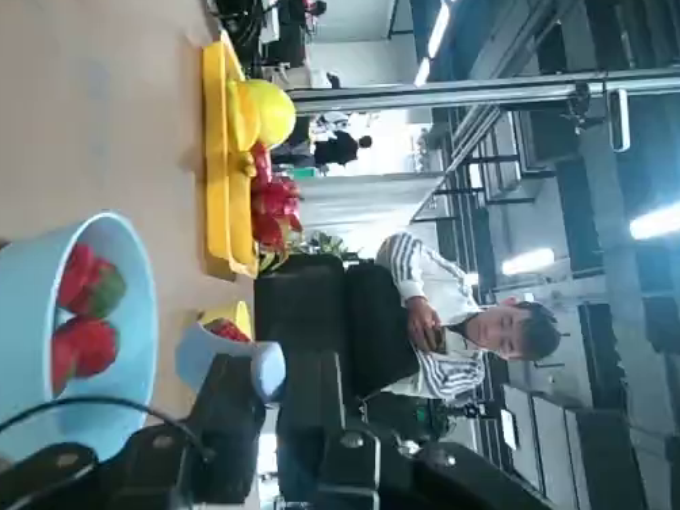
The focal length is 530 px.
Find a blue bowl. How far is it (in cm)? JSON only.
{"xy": [2, 345], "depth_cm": 19.1}
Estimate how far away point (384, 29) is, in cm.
670.3
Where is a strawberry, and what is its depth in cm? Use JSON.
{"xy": [92, 338], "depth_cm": 25.4}
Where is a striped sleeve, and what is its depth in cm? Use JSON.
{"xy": [400, 255], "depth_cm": 162.8}
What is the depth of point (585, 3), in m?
4.067
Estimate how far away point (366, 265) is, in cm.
166.1
